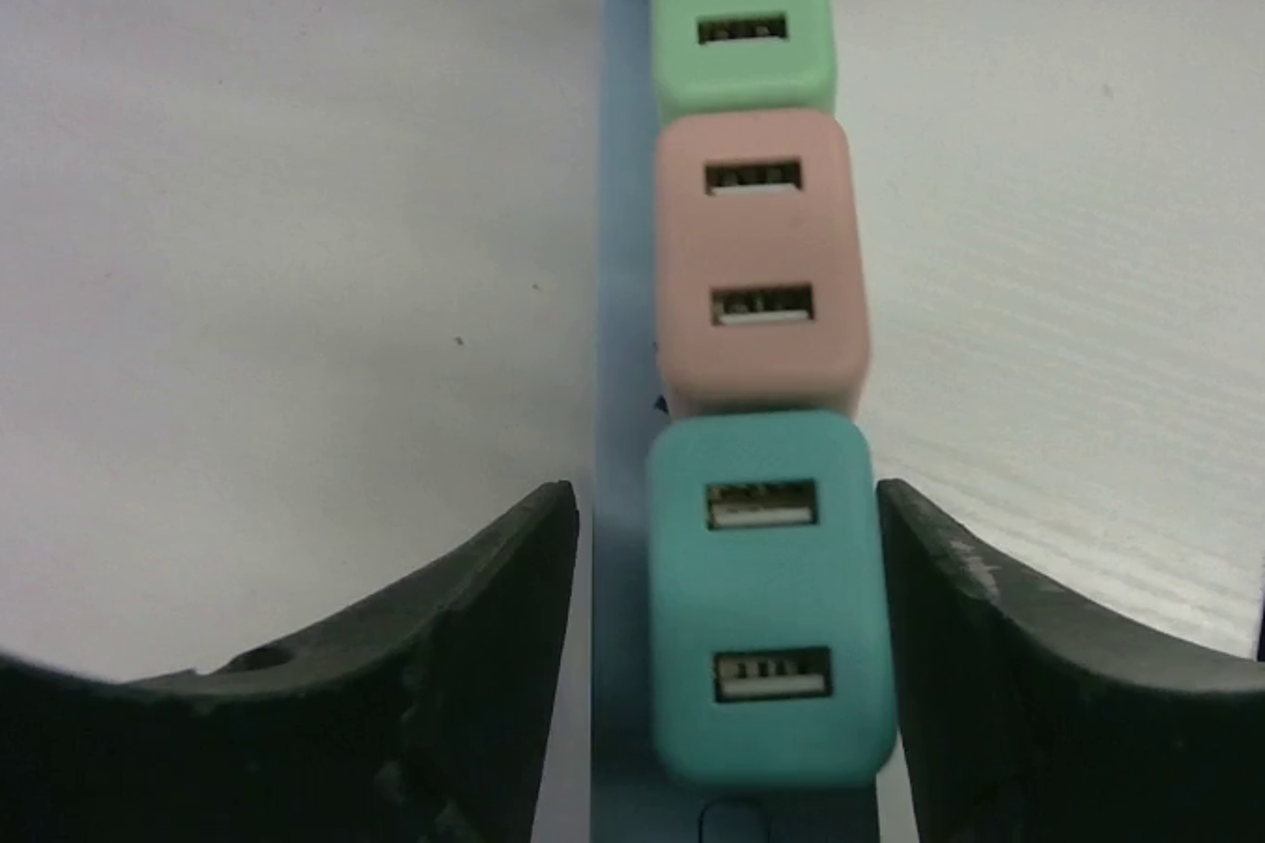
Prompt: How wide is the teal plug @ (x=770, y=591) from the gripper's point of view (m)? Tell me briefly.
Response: The width across the teal plug @ (x=770, y=591) works out to 0.026 metres.

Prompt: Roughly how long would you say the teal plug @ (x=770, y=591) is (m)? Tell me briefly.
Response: The actual length of the teal plug @ (x=770, y=591) is close to 0.041 metres.

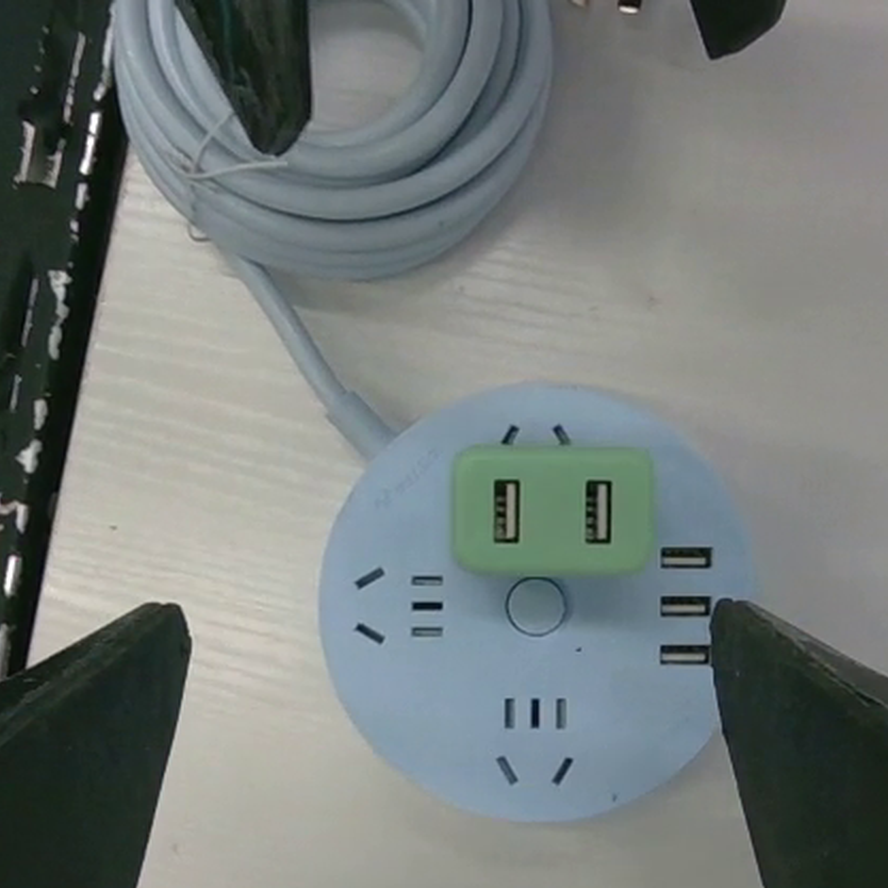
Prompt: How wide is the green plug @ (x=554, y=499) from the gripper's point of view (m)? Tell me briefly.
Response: The width across the green plug @ (x=554, y=499) works out to 0.025 metres.

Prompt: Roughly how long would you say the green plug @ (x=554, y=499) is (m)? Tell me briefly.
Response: The actual length of the green plug @ (x=554, y=499) is close to 0.038 metres.

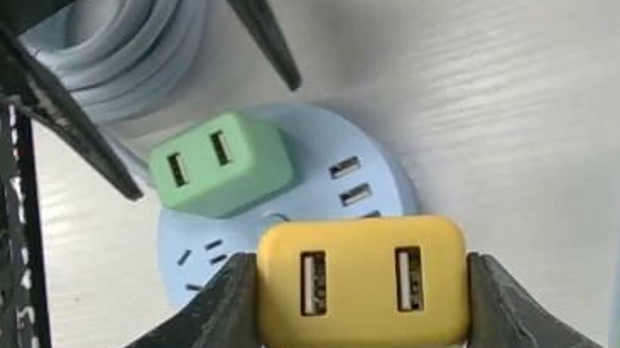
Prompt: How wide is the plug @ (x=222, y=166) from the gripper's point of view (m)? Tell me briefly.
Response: The width across the plug @ (x=222, y=166) works out to 0.049 metres.

